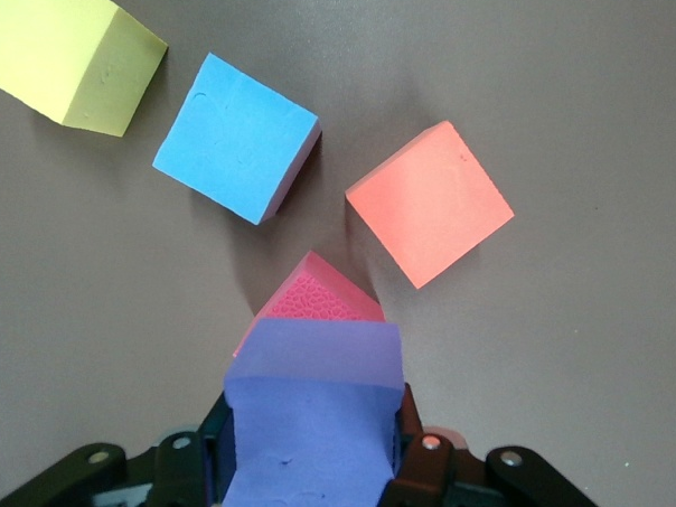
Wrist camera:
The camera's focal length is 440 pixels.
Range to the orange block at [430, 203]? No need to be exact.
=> I'd estimate 21 cm.
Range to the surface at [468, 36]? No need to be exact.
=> I'd estimate 26 cm.
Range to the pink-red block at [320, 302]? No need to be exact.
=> I'd estimate 22 cm.
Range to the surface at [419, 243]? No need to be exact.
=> I'd estimate 22 cm.
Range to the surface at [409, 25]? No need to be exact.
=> I'd estimate 26 cm.
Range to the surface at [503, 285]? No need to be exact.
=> I'd estimate 28 cm.
